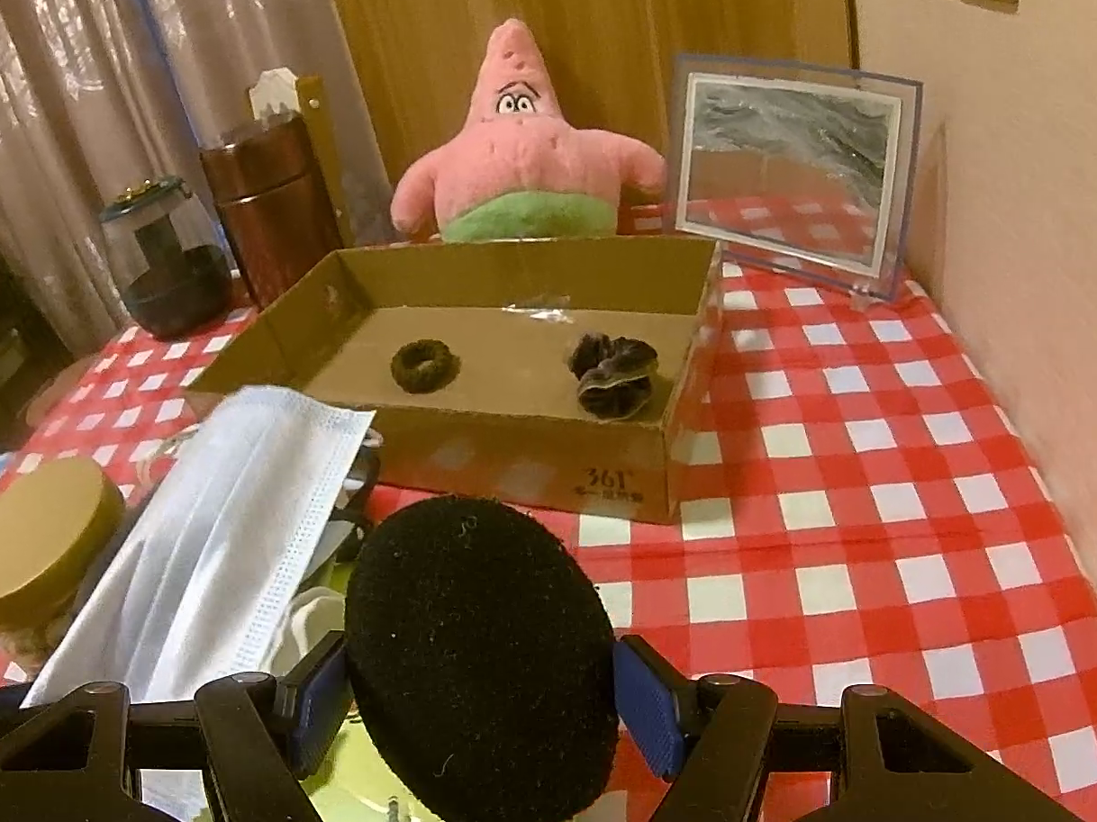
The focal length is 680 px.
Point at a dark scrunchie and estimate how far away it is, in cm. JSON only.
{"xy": [423, 365], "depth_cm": 47.6}
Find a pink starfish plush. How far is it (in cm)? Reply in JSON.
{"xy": [519, 175], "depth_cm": 49.8}
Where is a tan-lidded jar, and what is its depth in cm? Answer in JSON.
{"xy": [38, 537], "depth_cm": 24.2}
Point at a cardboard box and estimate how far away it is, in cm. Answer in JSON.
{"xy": [509, 430], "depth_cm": 33.8}
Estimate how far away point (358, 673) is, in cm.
12.4
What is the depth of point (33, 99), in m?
1.348
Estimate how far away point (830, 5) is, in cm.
45.3
